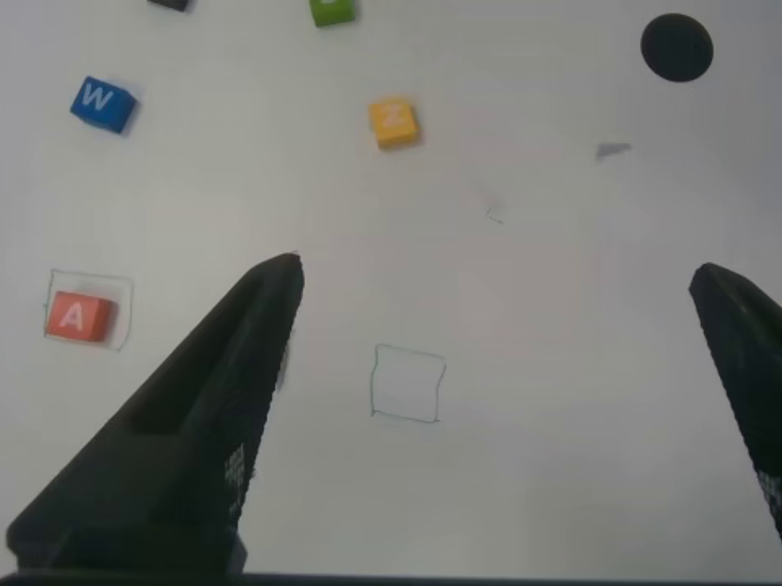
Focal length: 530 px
true distance the square at (406, 371) to the orange block at (80, 311): 222 millimeters
the square at (406, 371) breadth: 47 millimeters
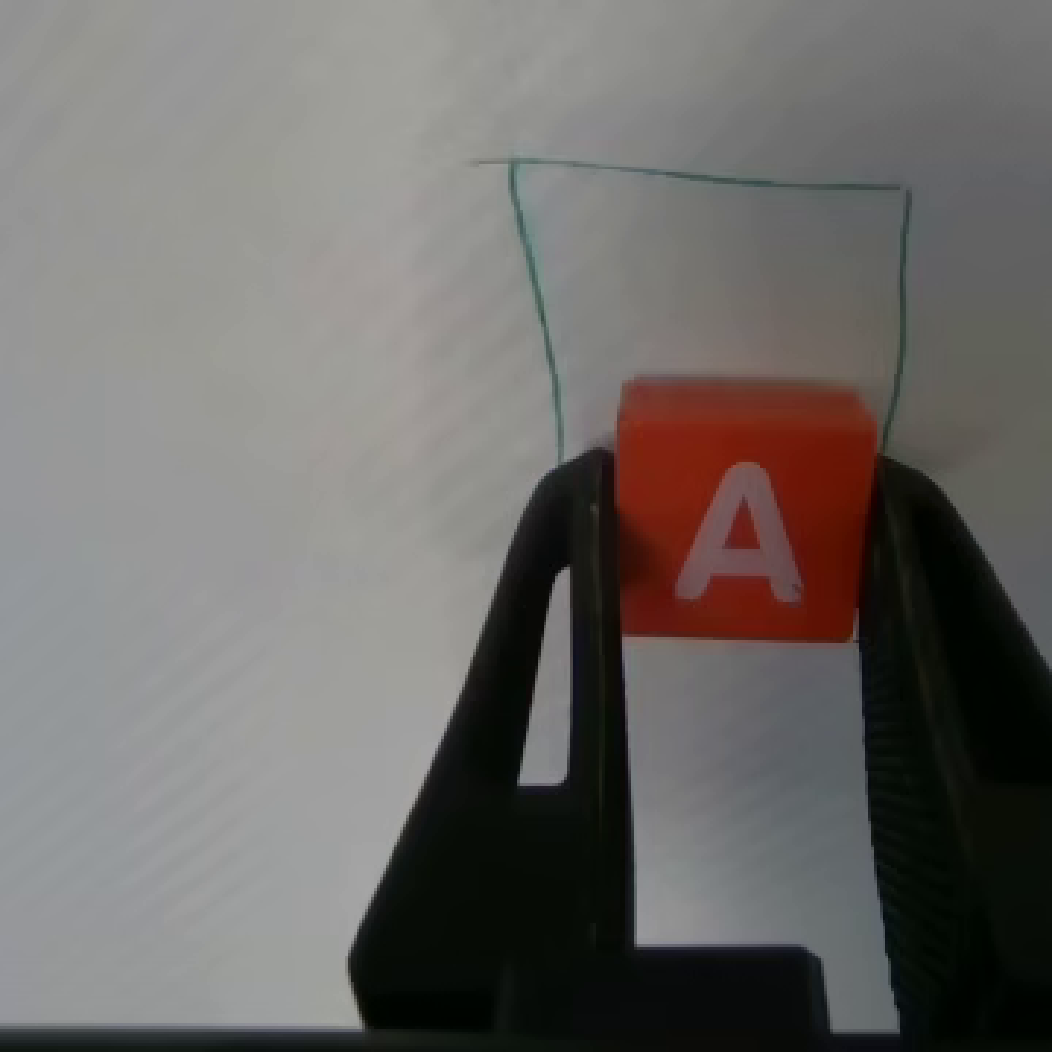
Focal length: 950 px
the orange block breadth: 29 millimeters
